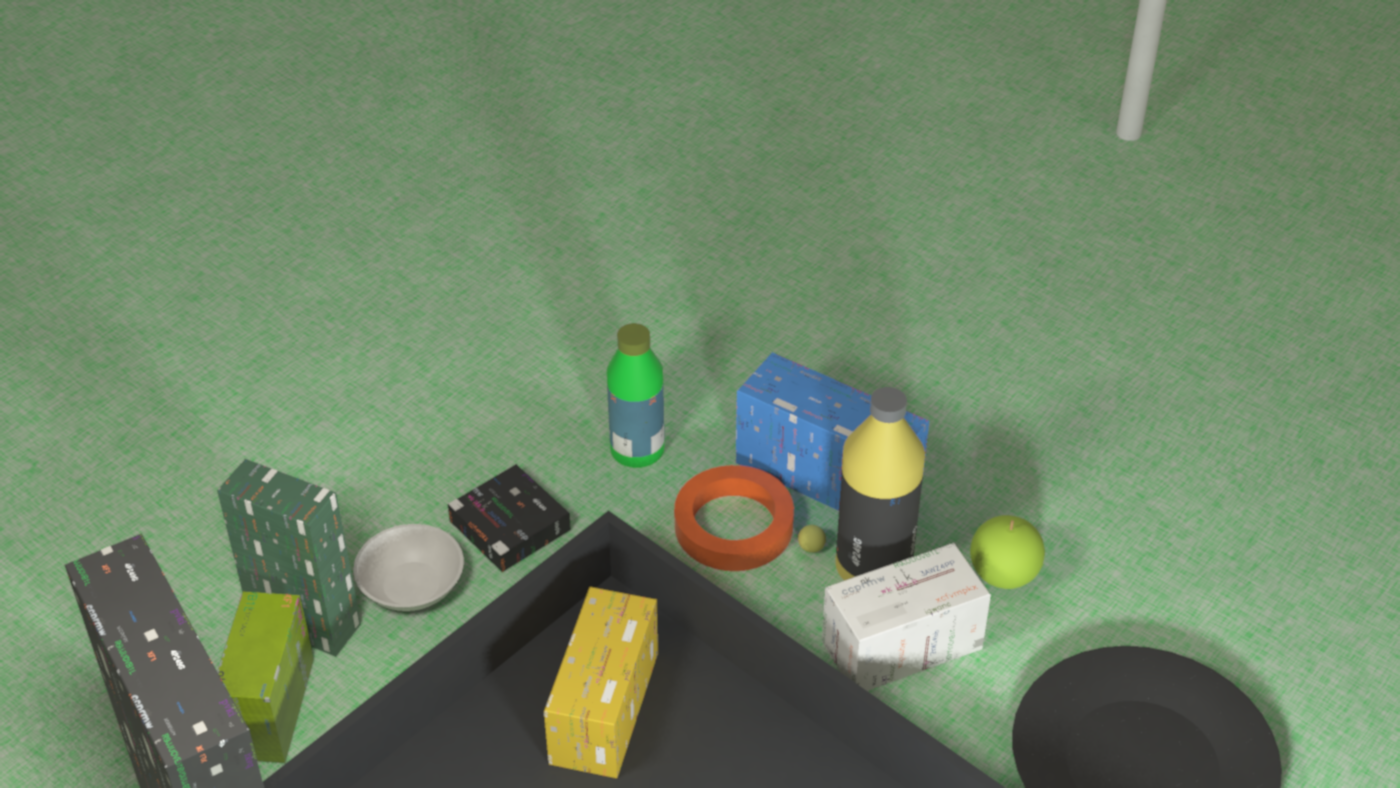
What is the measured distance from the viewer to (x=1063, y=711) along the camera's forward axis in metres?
1.695

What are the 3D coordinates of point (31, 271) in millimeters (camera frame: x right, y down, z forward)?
(-701, -128, 2111)

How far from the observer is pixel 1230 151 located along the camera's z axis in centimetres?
225.5

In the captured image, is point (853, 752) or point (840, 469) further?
point (840, 469)

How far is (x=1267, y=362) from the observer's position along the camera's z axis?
2011 mm

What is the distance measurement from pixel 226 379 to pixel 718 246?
529 millimetres

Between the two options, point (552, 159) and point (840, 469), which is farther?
point (552, 159)

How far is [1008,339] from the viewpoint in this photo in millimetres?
2035

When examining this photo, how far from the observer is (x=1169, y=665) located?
1.720 meters

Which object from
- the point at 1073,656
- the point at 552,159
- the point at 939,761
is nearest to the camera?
the point at 939,761

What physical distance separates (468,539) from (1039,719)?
539 mm

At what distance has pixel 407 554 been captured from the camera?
1821 millimetres

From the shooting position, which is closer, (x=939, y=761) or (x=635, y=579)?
(x=939, y=761)

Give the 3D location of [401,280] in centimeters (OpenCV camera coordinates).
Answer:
(-31.1, -11.8, 210.0)

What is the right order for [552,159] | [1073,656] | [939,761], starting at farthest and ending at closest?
[552,159] → [1073,656] → [939,761]

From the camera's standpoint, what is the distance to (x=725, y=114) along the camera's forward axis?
2.305 m

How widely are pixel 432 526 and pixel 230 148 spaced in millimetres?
659

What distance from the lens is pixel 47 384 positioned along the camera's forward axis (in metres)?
1.990

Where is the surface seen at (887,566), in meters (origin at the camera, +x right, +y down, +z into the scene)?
(0.160, 0.148, 1.723)

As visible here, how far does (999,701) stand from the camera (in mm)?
1714

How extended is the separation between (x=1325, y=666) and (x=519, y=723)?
695 mm

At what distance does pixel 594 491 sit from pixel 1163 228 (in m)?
0.708

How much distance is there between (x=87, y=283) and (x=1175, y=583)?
1.140m
